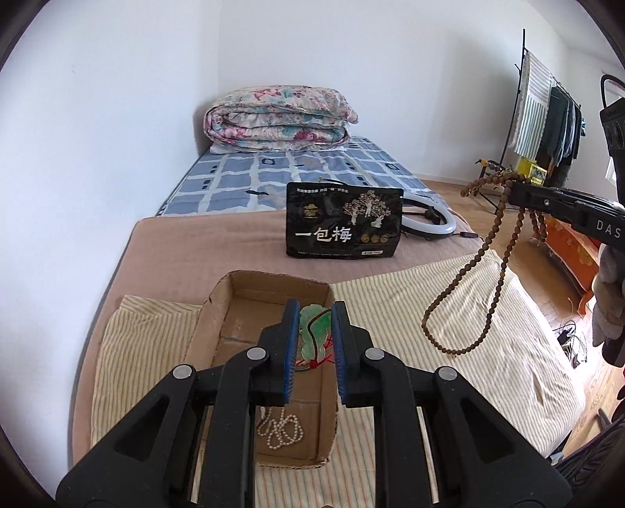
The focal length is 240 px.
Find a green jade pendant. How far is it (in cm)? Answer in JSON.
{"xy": [314, 328], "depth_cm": 12.0}
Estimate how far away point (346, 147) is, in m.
1.293
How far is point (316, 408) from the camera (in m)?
0.253
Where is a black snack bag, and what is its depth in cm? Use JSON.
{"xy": [344, 220], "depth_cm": 46.7}
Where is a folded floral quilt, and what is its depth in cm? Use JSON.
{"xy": [279, 117], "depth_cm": 100.4}
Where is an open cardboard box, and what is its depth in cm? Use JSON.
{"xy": [234, 289], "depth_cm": 37.2}
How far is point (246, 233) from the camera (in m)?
0.537
